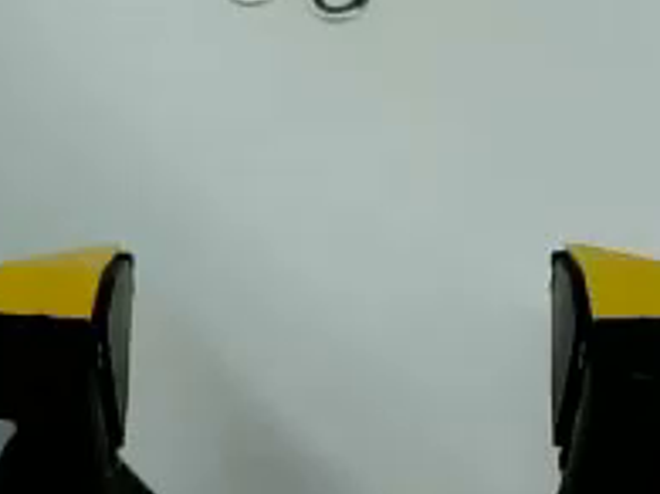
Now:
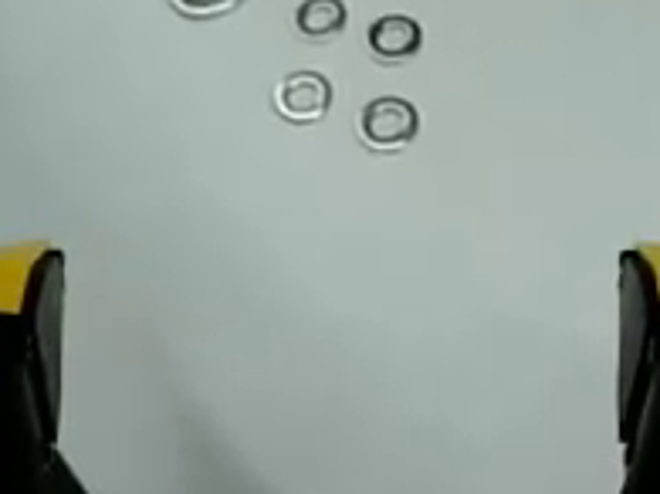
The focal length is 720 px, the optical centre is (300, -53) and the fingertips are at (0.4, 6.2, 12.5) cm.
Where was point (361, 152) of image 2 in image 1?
[315, 23]
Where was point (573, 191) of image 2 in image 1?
[523, 56]
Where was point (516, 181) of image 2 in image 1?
[466, 46]
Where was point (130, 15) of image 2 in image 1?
out of view
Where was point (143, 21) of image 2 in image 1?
out of view
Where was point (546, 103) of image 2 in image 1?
out of view
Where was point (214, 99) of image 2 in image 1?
out of view
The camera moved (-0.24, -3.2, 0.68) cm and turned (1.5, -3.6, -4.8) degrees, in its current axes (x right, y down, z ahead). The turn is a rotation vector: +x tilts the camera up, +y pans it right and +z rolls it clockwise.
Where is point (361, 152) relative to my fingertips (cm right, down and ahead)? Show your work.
In image 1: (315, 23)
Lens distortion: small
With the camera's turn undone = (315, 23) rotated by (-1.5, 3.6, 4.8) degrees = (353, 45)
Parallax in y = 45 − 152 = -107 px
Pixels from centre = 45 − (-53) = 98 px
Depth = (focal length × move down − pixels from centre × move ahead) ÷ parallax = (720 × (-3.2) − 98 × 0.68) ÷ (-107) = (-2304 − 66.64) ÷ (-107) = -2370.64 ÷ (-107) = 22.2 cm
Right of the camera ≈ 1.9 cm
Down from the camera ≈ 6.5 cm
Offset = (right, down, depth) − fingertips = (1.9, 6.5, 22.2) − (0.4, 6.2, 12.5) = (1.5, 0.3, 9.7) cm
Is that point where the fingertips would close? no
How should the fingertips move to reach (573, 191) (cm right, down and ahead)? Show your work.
In image 1: (523, 56)
Lens distortion: too large to triangulate
Depth ≈ 18.9 cm
Right of the camera ≈ 7.9 cm
Down from the camera ≈ 7.0 cm
Offset = (right, down, depth) − fingertips = (7.9, 7.0, 18.9) − (0.4, 6.2, 12.5) = (7.5, 0.8, 6.4) cm
Is that point where the fingertips would close? no
